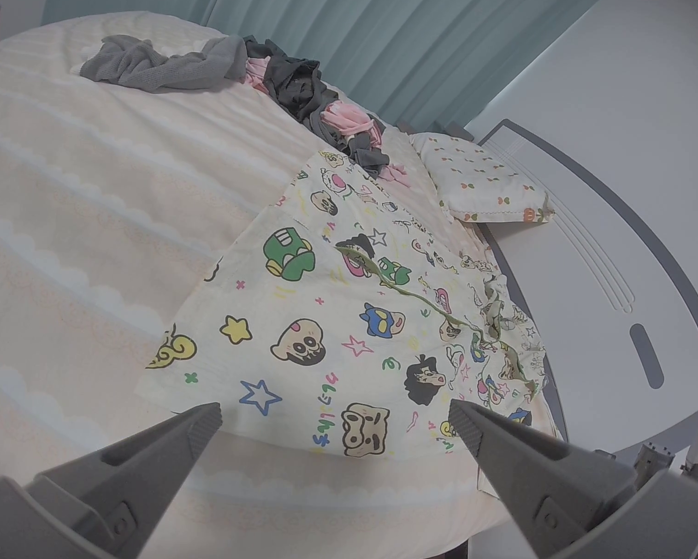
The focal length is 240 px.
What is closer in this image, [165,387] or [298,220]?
[165,387]

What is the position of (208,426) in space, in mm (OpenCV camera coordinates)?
(-56, 59, 76)

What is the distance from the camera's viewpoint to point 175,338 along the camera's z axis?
12.2 centimetres

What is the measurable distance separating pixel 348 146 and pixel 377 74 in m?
1.148

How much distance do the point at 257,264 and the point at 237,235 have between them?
40 millimetres

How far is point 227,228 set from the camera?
198 mm

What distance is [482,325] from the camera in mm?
360

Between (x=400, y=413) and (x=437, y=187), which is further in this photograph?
(x=437, y=187)

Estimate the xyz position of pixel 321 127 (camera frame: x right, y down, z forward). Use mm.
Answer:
(-51, -302, 425)

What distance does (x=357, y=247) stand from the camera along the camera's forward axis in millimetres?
272

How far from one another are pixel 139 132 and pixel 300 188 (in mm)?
206

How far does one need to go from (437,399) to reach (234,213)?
27.9 centimetres

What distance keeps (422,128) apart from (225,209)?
1.681 metres

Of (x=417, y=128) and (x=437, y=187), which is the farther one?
(x=417, y=128)

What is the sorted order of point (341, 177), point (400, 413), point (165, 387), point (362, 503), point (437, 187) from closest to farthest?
point (165, 387) → point (362, 503) → point (400, 413) → point (341, 177) → point (437, 187)

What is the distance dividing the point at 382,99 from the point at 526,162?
2.979ft

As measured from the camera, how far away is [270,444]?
124mm

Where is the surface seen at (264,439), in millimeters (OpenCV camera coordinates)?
(-51, 98, 123)

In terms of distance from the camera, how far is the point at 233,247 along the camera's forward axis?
0.165 metres

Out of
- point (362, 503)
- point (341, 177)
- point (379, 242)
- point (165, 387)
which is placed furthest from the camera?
point (341, 177)

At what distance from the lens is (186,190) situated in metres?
0.192

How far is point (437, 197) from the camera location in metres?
0.700

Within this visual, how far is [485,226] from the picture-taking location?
0.897 m
